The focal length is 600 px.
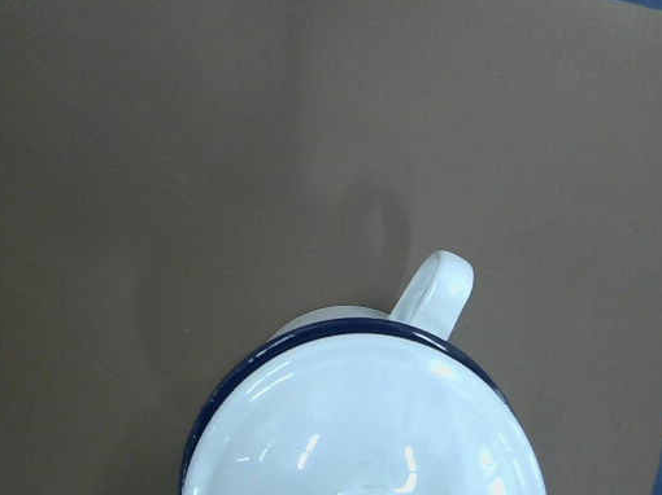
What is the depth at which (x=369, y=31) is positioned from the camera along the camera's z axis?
0.929 feet

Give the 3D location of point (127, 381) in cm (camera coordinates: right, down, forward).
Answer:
(-9.5, 6.3, 28.5)

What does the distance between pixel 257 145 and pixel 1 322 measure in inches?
5.74

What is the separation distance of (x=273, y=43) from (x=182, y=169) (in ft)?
0.241

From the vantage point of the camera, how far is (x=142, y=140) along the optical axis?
28.3 cm

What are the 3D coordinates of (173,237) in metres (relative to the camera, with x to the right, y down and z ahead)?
(-0.074, -0.005, 0.284)

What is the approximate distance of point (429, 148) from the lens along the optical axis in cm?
28.4

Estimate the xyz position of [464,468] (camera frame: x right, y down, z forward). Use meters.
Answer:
(0.037, 0.061, 0.168)

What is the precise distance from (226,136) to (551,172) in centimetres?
15.4

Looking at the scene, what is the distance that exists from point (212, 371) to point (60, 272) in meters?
0.085

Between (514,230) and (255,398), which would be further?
(514,230)

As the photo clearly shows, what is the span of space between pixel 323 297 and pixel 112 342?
0.333ft

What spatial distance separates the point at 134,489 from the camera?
0.934ft

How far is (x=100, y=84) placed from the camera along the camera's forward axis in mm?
283

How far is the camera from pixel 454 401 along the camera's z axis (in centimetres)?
17.0

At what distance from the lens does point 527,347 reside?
0.937 ft

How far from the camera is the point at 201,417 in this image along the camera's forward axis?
19.5 centimetres

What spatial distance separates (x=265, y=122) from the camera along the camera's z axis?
0.284 meters

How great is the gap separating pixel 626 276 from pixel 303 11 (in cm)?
19.8

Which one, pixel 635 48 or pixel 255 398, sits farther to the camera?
pixel 635 48
